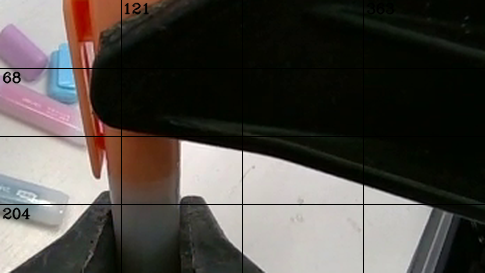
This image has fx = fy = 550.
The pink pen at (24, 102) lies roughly 262 mm from the fingertips.
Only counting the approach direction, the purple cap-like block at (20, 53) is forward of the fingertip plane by 225 mm.
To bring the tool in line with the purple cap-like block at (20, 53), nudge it left.
